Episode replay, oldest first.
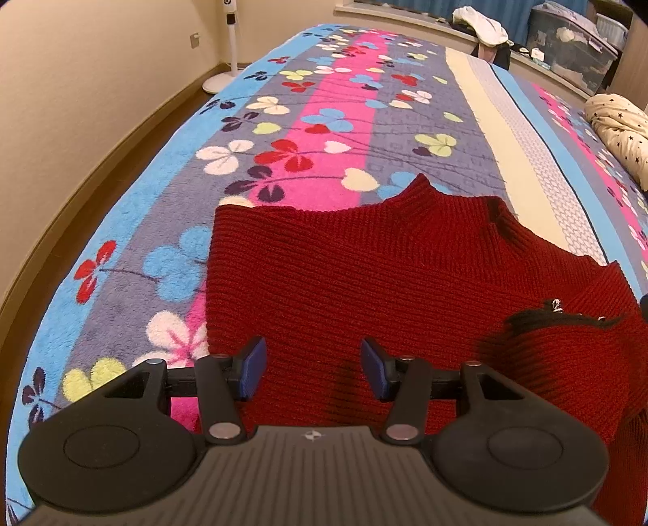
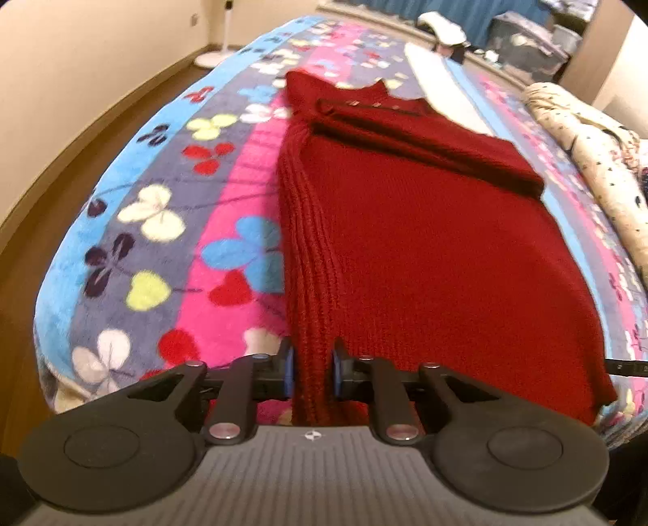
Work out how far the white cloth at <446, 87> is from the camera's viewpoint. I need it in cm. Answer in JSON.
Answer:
{"answer_cm": 77.7}
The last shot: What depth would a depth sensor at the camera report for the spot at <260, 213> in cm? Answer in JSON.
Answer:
{"answer_cm": 27.2}
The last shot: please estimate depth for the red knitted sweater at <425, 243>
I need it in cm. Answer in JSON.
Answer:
{"answer_cm": 28.5}
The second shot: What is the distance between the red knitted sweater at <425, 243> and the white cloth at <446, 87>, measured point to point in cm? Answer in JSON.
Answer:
{"answer_cm": 80.9}
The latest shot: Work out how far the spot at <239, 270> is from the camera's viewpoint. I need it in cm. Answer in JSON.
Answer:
{"answer_cm": 23.6}
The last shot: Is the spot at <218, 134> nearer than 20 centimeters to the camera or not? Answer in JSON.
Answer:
{"answer": false}
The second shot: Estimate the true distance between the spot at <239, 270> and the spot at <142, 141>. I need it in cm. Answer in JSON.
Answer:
{"answer_cm": 24.1}
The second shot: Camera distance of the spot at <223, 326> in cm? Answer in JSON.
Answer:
{"answer_cm": 21.0}
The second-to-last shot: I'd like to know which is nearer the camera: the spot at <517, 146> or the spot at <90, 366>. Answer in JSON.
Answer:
{"answer": "spot at <90, 366>"}
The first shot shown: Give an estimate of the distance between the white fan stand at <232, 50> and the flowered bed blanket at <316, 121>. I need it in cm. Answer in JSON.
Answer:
{"answer_cm": 156.0}
